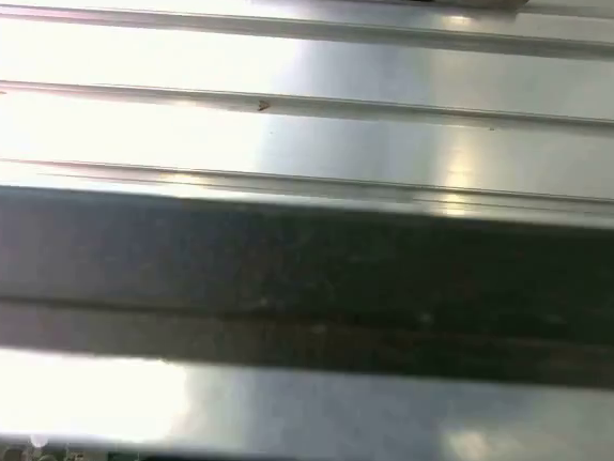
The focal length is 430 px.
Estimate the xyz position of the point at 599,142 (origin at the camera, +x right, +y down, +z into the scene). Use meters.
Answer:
(0.145, -0.043, 0.214)

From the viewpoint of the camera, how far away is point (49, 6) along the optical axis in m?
0.208

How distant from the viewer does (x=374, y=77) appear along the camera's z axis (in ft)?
0.699

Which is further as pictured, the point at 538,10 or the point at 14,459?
the point at 538,10

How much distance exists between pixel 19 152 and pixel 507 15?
254 mm

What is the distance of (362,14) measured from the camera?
214 millimetres

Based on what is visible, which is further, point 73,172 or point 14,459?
point 73,172

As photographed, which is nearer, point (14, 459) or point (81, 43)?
point (14, 459)

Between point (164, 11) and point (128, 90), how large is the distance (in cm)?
4.4

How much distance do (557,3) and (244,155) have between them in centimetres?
17.6

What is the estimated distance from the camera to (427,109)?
0.213 meters

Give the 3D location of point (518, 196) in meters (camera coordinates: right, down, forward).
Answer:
(0.102, -0.017, 0.209)

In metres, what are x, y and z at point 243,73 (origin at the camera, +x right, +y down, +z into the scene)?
(-0.032, -0.078, 0.211)

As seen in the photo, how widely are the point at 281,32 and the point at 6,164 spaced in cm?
15.2

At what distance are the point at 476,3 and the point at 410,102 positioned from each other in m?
0.060

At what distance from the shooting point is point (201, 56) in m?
0.211

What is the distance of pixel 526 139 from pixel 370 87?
0.082 meters

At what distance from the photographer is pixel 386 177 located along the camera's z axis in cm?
21.0

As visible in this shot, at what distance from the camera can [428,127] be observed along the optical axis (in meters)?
0.214

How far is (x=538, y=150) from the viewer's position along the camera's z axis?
0.213 meters

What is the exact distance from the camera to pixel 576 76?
0.215m
